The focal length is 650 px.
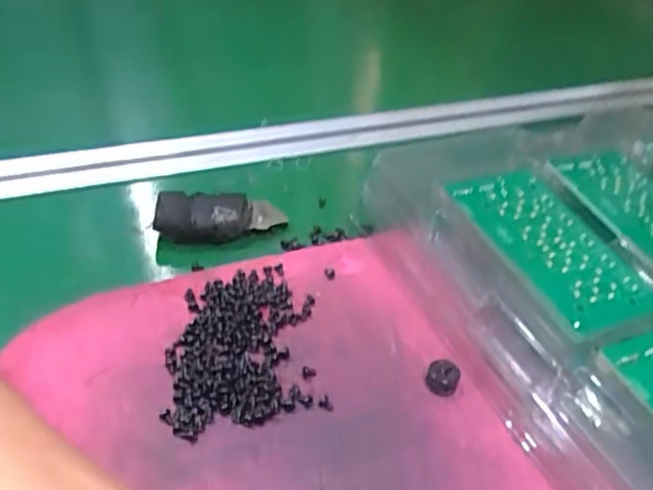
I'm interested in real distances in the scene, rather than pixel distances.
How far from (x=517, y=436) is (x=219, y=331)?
0.139 metres

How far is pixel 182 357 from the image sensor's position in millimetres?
290

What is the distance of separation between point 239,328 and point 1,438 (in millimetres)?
127

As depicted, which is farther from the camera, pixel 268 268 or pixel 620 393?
pixel 268 268

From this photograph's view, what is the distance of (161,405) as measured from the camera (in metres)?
0.272

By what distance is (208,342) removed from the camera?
0.296 m

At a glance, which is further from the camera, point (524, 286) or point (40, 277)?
point (40, 277)

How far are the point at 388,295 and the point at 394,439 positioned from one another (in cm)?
8.1

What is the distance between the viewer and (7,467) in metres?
0.177

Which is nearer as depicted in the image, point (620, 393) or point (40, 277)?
point (620, 393)

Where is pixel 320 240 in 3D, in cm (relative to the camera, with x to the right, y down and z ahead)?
(-0.4, -0.3, 36.8)

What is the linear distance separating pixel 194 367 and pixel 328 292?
0.081m

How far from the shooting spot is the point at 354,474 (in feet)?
0.847

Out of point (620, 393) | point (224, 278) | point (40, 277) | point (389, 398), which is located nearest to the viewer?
point (620, 393)

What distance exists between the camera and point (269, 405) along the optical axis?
27.6 centimetres

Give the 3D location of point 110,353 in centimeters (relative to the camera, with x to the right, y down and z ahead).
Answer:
(-9.6, 4.8, 29.0)

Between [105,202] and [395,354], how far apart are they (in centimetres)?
19.3

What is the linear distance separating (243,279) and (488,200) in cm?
13.0

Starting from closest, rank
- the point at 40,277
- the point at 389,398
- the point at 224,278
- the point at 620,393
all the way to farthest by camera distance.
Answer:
the point at 620,393 → the point at 389,398 → the point at 224,278 → the point at 40,277

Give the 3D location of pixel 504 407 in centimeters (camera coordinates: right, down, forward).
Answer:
(7.7, 7.1, 28.3)

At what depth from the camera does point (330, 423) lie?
0.905 ft

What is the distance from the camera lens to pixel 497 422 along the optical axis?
0.281 m

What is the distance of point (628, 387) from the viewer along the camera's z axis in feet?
0.814
